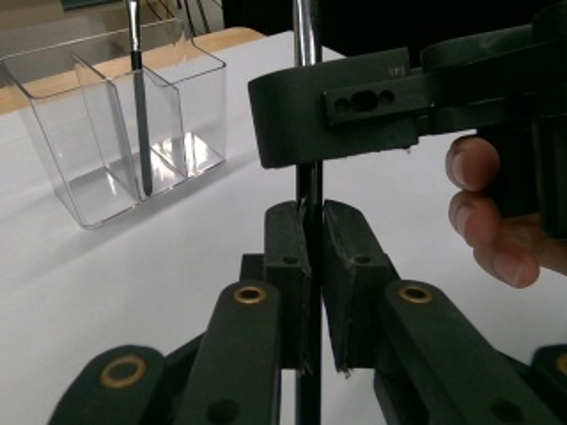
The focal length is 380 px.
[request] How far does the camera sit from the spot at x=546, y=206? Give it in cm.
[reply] The depth is 9.9 cm.
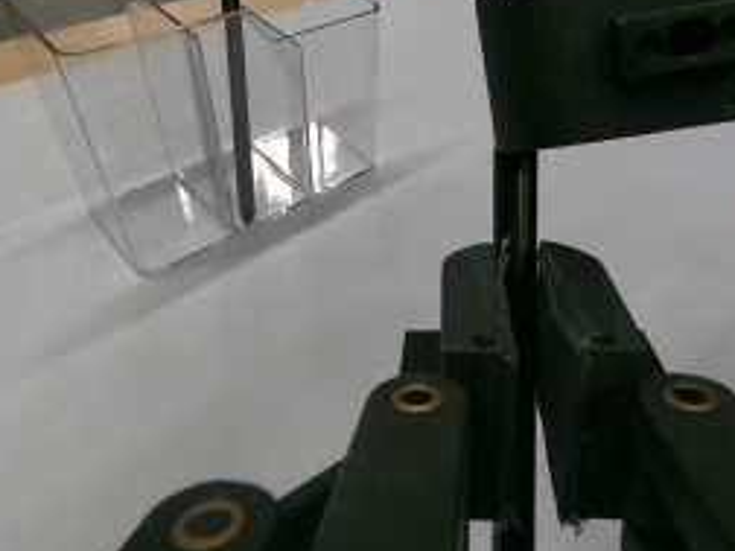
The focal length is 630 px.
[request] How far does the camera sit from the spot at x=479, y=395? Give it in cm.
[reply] The depth is 7.3 cm.
